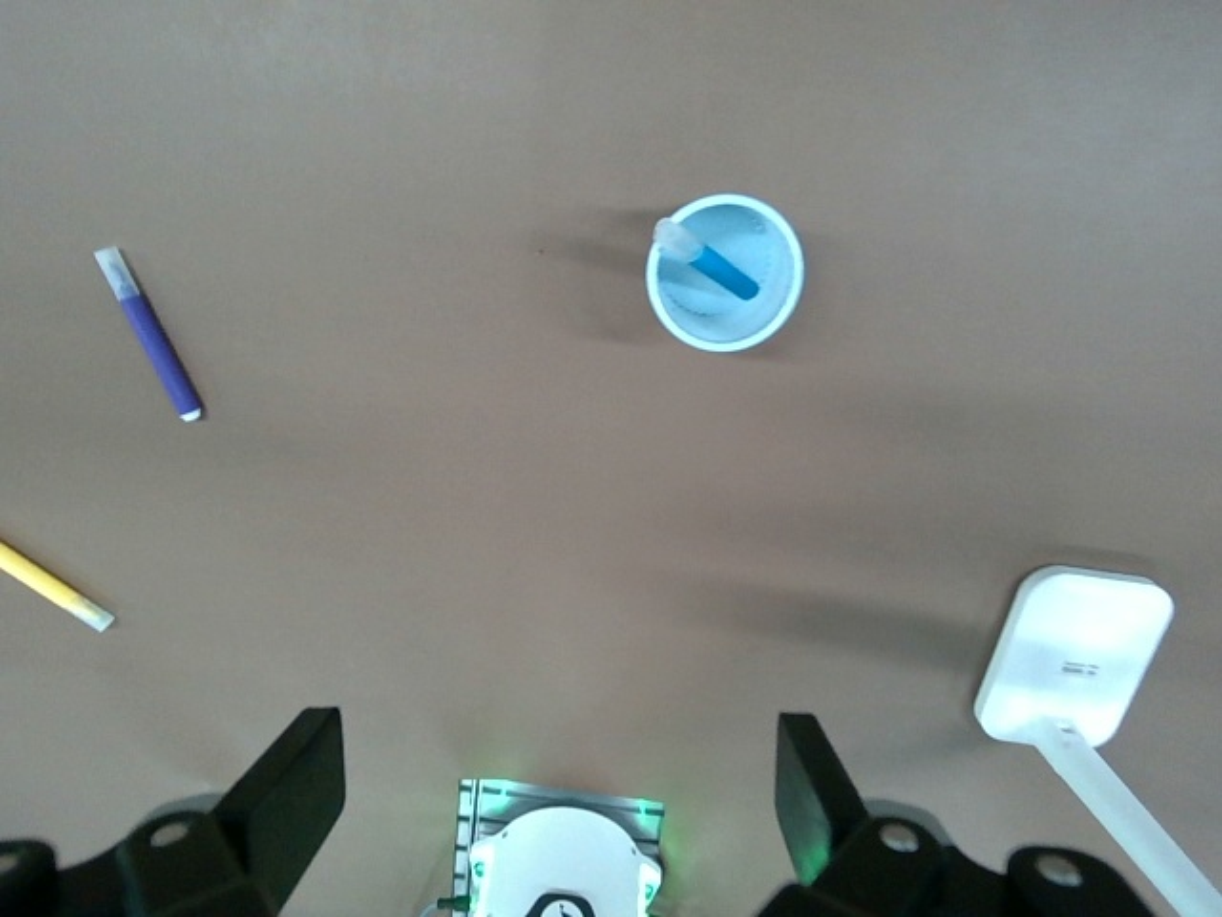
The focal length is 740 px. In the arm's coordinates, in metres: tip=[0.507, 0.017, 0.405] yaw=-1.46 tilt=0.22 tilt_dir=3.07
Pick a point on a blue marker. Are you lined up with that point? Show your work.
Blue marker: pixel (676, 239)
Going straight down, the gripper lands at: (616, 362)
Offset right in the image ≈ 0.038 m
Offset up in the image ≈ 0.091 m
Image right, in the arm's axes = (cos(yaw), sin(yaw)) = (cos(-1.46), sin(-1.46)) = (0.111, -0.994)
Image up, in the arm's axes = (-sin(yaw), cos(yaw)) = (0.994, 0.111)
Move = offset right * image right + offset up * image up = 0.038 * (0.111, -0.994) + 0.091 * (0.994, 0.111) = (0.095, -0.028) m
Target = tip + move = (0.507, 0.017) + (0.095, -0.028) = (0.602, -0.011) m
Length of the move = sqrt(0.095^2 + (-0.028)^2) = 0.099 m
Lined up (within 0.02 m)? 0.099 >= 0.02, so no
